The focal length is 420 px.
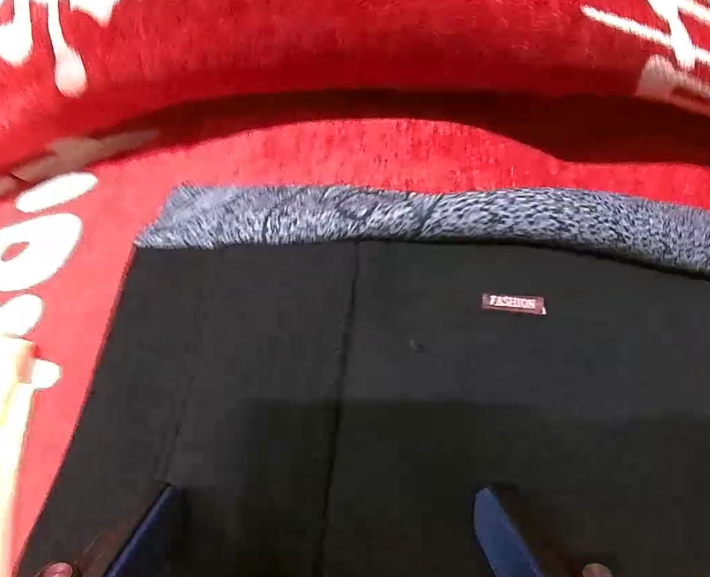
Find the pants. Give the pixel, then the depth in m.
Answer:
(459, 419), 0.141 m

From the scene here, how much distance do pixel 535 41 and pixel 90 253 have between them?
0.301 metres

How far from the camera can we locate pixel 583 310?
0.518 ft

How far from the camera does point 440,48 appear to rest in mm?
191

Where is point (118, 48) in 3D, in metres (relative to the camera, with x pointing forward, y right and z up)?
(0.192, -0.133, 0.152)

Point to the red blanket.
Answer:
(337, 9)

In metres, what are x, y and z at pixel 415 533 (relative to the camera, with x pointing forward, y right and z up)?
(0.121, 0.022, -0.080)

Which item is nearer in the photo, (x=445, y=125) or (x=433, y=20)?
(x=433, y=20)

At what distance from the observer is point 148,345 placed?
0.177 meters

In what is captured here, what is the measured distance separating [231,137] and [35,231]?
0.626ft

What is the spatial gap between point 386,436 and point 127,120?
25.7 cm

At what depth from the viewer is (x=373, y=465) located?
0.447 ft

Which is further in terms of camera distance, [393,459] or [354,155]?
[354,155]

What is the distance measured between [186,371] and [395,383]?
87 millimetres

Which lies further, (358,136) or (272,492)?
(358,136)

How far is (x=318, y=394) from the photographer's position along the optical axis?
152 millimetres

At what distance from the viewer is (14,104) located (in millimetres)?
212

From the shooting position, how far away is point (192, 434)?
14.8 cm

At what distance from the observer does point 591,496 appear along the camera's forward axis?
4.67 inches
